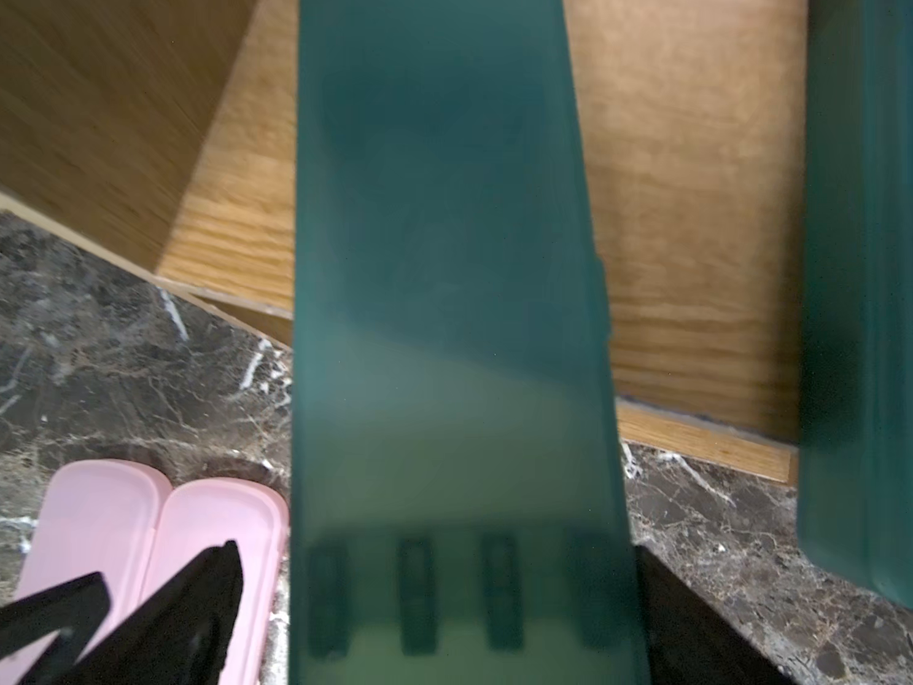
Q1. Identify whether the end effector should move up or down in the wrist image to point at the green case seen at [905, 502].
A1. Up

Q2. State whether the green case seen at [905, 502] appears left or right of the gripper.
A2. Right

